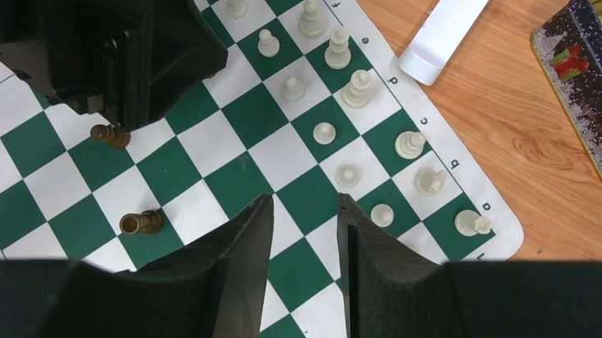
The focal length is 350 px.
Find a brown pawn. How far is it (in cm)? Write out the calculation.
Pixel: (102, 132)
Opposite edges: (91, 129), (129, 143)
Span in pixels = √((129 − 91)² + (143 − 129)²) = 40 px
True span ≈ 2.7 cm
Distance = focal length × true span / span in pixels = 350 × 2.7 / 40 = 23.6 cm
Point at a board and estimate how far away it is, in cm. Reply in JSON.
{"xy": [229, 150], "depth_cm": 25.4}
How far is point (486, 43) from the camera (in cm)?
26.4
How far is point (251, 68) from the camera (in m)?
0.26
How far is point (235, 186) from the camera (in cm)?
25.1
